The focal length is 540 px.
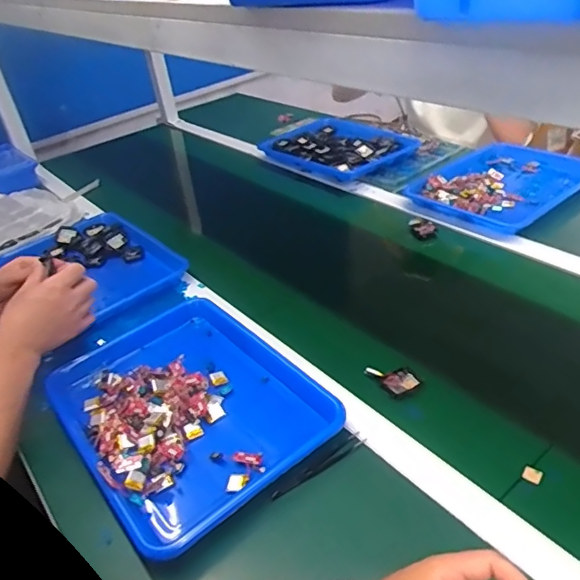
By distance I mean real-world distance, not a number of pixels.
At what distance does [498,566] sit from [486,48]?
0.349 metres

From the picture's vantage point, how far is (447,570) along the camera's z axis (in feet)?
1.275

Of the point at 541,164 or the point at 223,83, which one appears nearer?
the point at 541,164

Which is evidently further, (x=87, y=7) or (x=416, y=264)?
(x=416, y=264)

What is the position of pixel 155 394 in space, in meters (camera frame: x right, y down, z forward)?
(-0.161, 0.125, 0.641)

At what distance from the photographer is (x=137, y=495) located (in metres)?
0.537

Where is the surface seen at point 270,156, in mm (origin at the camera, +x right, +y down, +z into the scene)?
(-44, -309, 1239)

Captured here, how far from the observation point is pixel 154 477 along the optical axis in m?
0.559

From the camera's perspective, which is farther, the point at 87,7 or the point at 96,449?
the point at 87,7

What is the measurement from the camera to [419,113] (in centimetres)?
136.0

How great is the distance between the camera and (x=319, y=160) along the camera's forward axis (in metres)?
1.155

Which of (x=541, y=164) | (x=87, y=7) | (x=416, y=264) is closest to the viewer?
(x=87, y=7)

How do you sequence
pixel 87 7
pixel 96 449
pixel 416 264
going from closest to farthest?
pixel 96 449, pixel 87 7, pixel 416 264

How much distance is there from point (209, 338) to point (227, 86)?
1712 millimetres

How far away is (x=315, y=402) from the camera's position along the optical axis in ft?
1.947

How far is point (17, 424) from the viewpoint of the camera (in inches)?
23.89

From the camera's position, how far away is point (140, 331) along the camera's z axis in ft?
2.428

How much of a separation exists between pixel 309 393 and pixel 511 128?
2.721 ft

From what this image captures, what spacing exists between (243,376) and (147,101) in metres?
1.510

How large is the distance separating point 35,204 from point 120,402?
679mm

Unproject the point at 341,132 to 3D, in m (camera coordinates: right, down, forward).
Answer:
(0.126, -0.384, 1.311)

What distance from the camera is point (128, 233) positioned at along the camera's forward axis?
993 mm

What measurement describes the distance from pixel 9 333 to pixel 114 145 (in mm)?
1138
